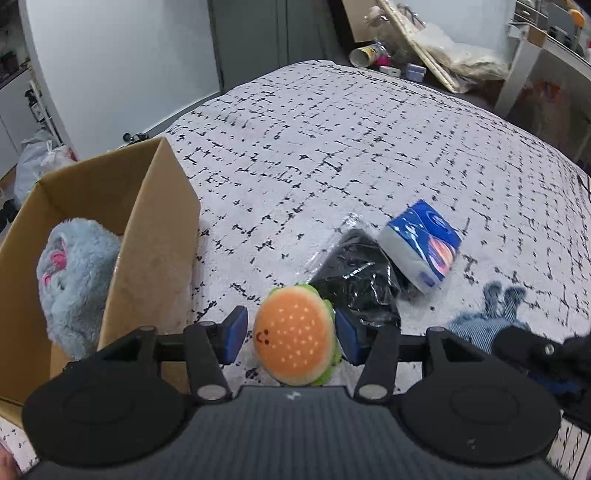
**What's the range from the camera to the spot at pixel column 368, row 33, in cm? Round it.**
~60 centimeters

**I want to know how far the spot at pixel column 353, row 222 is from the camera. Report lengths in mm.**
~227 millimeters

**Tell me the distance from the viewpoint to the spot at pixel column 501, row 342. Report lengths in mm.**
~108 millimeters

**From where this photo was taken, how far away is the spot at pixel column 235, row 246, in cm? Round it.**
~23 centimeters

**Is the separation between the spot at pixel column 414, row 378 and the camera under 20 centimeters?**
yes

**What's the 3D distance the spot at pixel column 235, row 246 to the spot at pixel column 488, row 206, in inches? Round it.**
~10 inches

